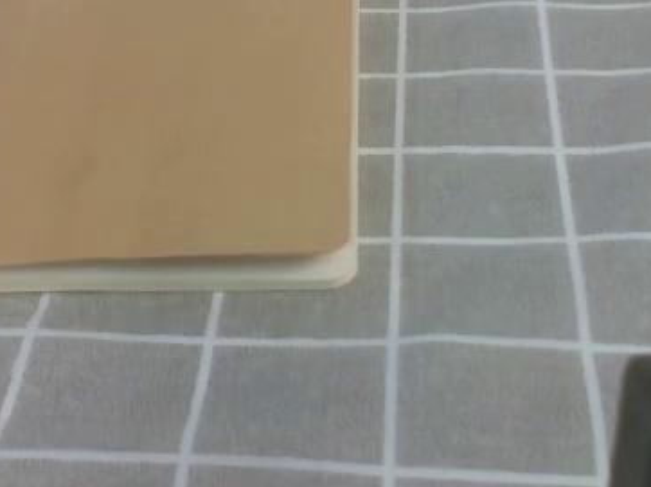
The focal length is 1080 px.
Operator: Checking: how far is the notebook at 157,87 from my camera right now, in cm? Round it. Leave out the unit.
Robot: 34
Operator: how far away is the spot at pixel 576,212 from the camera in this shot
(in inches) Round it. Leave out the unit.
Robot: 12
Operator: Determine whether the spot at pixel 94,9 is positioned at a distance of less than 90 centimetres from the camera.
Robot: yes
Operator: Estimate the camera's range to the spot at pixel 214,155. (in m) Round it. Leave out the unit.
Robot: 0.31
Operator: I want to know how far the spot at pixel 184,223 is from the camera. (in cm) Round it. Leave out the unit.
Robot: 29
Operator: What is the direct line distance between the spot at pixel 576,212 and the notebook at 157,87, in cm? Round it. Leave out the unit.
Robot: 13
